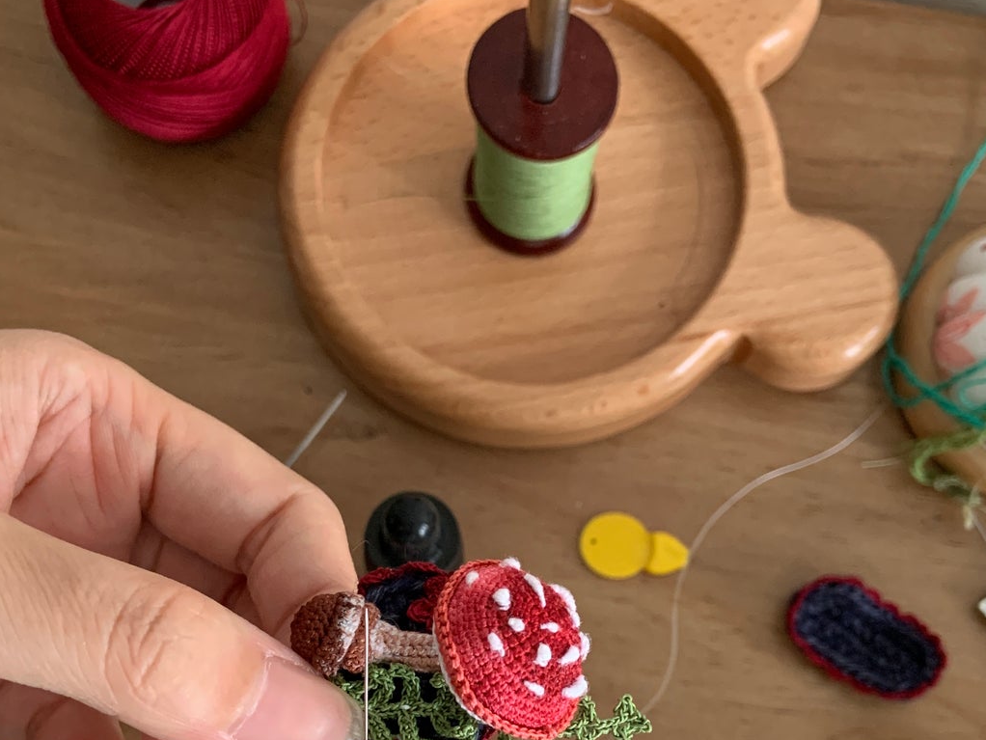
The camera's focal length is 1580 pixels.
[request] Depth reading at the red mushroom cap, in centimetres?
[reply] 25.0
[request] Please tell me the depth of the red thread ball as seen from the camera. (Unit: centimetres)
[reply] 32.1
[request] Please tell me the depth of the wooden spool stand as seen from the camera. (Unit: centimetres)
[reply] 35.0
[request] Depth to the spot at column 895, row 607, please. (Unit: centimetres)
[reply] 33.3
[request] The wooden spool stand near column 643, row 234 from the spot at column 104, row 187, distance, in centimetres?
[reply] 12.0
